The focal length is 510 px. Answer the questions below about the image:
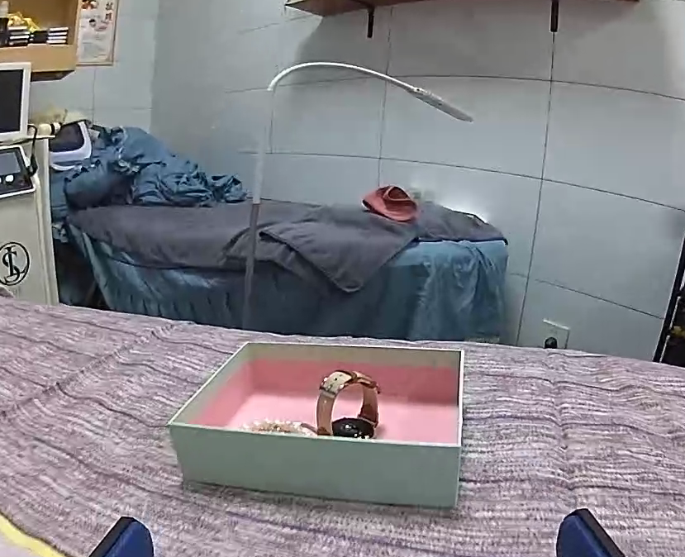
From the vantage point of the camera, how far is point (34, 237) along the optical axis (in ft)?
4.619

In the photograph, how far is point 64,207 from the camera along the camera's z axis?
1852 mm

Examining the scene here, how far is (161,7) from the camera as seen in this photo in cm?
260.9

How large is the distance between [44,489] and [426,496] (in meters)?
0.275

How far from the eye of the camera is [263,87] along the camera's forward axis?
2.095 m

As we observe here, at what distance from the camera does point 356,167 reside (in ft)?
5.935

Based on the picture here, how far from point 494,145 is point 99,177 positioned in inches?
57.14

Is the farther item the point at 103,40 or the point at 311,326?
the point at 103,40

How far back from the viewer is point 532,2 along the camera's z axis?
50.12 inches

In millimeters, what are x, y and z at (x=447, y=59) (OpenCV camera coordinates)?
(323, -715, 1500)

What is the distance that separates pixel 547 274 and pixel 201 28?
2098mm

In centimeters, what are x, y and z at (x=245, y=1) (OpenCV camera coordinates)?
(-44.9, -132.4, 210.7)

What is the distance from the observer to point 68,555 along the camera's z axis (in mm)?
245

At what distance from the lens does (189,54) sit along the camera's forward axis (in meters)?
2.449

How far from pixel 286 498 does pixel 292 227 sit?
824 mm

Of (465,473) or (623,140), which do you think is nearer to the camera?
(465,473)

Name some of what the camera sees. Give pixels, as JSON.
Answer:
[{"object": "tan strap", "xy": [349, 407]}, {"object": "pearl bracelet", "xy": [275, 426]}]

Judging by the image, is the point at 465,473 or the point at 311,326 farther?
the point at 311,326
